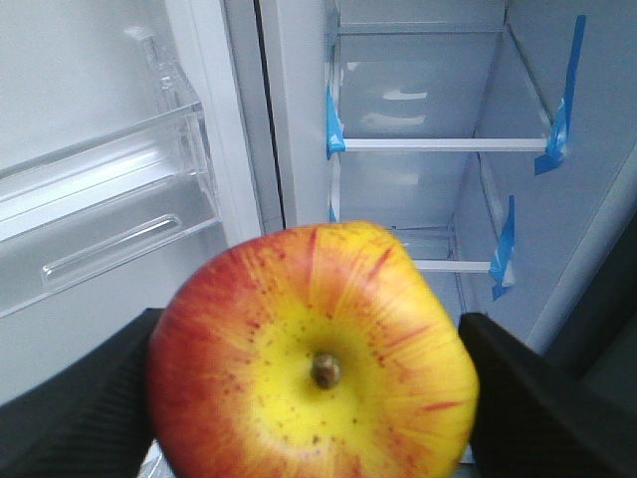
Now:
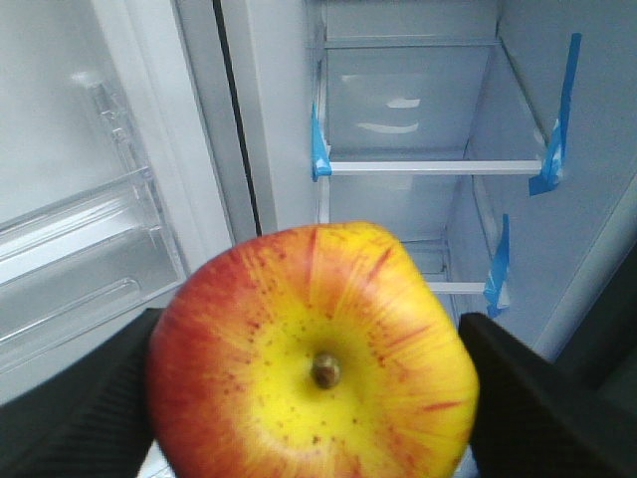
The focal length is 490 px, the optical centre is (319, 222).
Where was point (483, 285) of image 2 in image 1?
[488, 264]
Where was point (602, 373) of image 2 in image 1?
[601, 343]
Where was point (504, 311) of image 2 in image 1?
[508, 289]
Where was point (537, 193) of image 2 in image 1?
[542, 172]
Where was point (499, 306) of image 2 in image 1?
[504, 284]
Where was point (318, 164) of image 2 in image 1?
[333, 141]
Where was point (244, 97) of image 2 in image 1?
[272, 61]
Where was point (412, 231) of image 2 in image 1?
[419, 216]
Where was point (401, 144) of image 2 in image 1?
[410, 130]
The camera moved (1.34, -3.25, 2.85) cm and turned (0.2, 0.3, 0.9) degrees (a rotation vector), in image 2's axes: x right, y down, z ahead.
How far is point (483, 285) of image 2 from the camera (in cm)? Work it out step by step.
In image 1: (488, 264)
Lens distortion: small
With the camera's turn undone = (488, 264) rotated by (-0.2, -0.3, -0.9) degrees = (486, 263)
Shift in y = 263 - 285 = -22 px
Pixels from centre = 263 - 222 = 41 px
Depth = (focal length * move down - pixels from centre * move ahead) / shift = (490 * (-3.25) - 41 * 2.85) / (-22) = (-1592.5 - 116.85) / (-22) = -1709.35 / (-22) = 77.7 cm
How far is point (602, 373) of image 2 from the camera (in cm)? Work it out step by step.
In image 1: (601, 343)
Lens distortion: small
With the camera's turn undone = (601, 343) rotated by (-0.2, -0.3, -0.9) degrees = (600, 340)
Shift in y = 340 - 373 = -33 px
Pixels from centre = 340 - 222 = 118 px
Depth = (focal length * move down - pixels from centre * move ahead) / shift = (490 * (-3.25) - 118 * 2.85) / (-33) = (-1592.5 - 336.3) / (-33) = -1928.8 / (-33) = 58.4 cm
